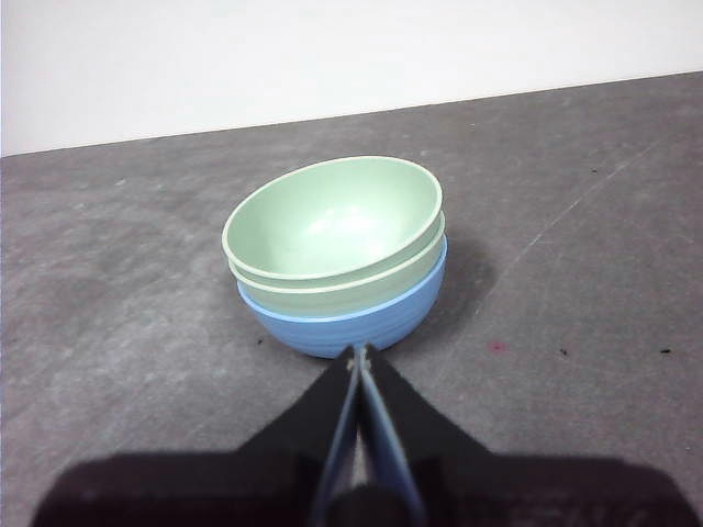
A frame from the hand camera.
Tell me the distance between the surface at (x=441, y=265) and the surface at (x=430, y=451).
0.218 m.
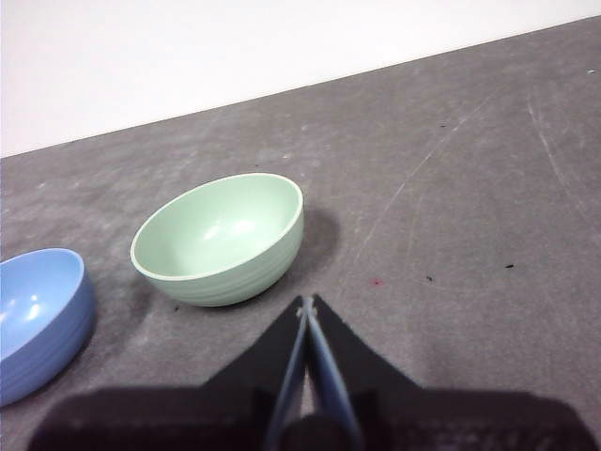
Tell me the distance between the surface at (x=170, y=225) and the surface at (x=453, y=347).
0.244 m.
